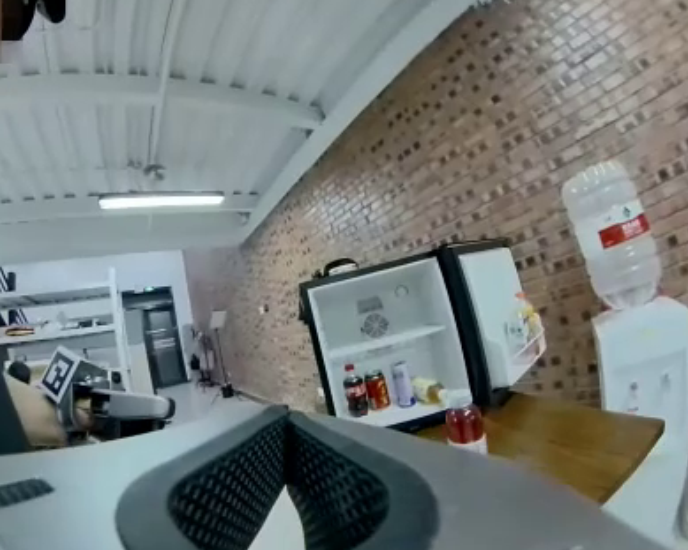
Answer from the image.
Ranking point (110,172) and the bottle seen at (462,427) by distance from the camera, which comes out farther?
[1] point (110,172)
[2] the bottle seen at (462,427)
[1]
which one is more distant point (220,78) or point (301,386)
[1] point (220,78)
[2] point (301,386)
[2]
Tell me how far into the scene point (494,335) sits, measured from the camera.
[1] 0.8 ft
[2] 0.4 ft
[3] 2.4 ft
[4] 1.4 ft
[3]
How far away from the viewer does point (411,227) sit?
[1] 3.4 ft
[2] 2.1 ft
[3] 8.8 ft
[4] 5.5 ft
[4]
Point (374,135) — depth?
[1] 17.8 ft
[2] 5.8 ft
[3] 10.1 ft
[4] 31.4 ft
[2]
Depth estimate for point (184,381), please.
[1] 27.2 ft
[2] 14.9 ft
[2]
